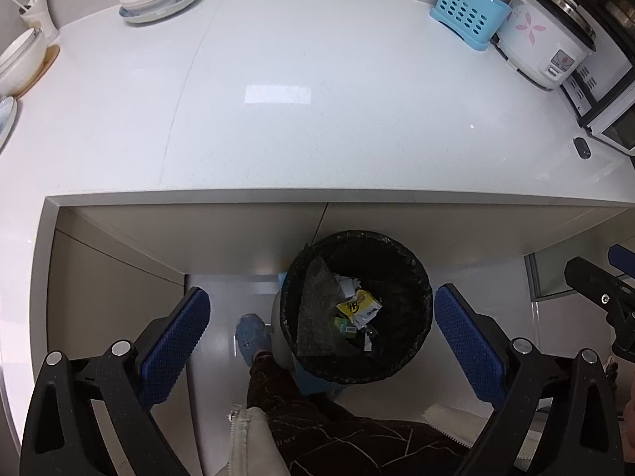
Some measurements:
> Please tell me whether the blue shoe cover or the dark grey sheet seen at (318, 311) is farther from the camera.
the blue shoe cover
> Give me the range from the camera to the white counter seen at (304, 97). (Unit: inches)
It's roughly 13.6 in from the lens.
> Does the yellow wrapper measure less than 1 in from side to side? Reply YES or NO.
NO.
